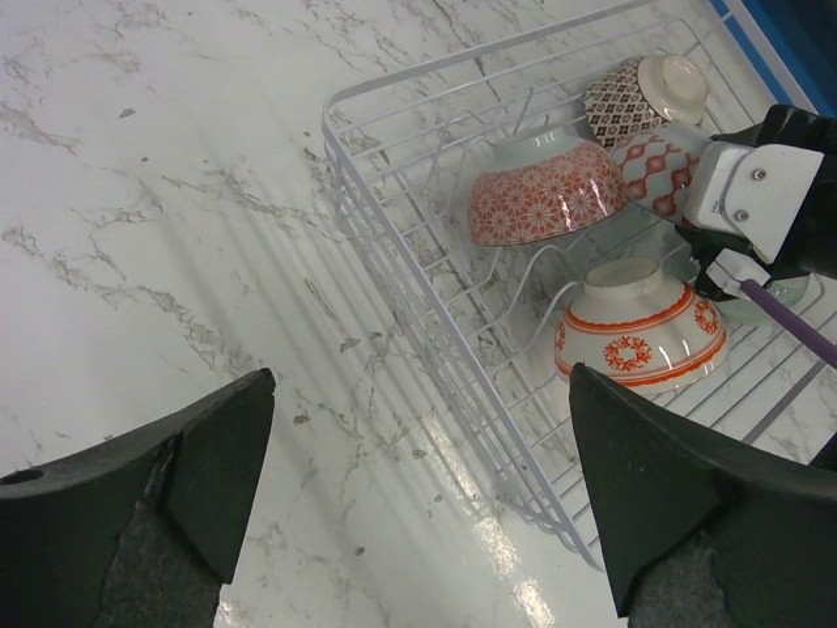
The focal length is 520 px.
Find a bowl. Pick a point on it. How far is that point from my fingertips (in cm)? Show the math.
Where the fingertips would meet: at (420, 379), depth ≈ 14.9 cm
Bowl: at (637, 326), depth ≈ 30.7 cm
Forward = object depth - fingertip depth = 30.7 - 14.9 = 15.8 cm
Right of the fingertips ≈ 12.9 cm
Down from the fingertips ≈ -1.2 cm
Total distance = sqrt(forward^2 + right^2 + down^2) = sqrt(15.8^2 + 12.9^2 + (-1.2)^2) = 20.4 cm
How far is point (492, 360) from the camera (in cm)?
40.1
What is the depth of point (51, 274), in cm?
31.9
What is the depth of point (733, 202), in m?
0.25
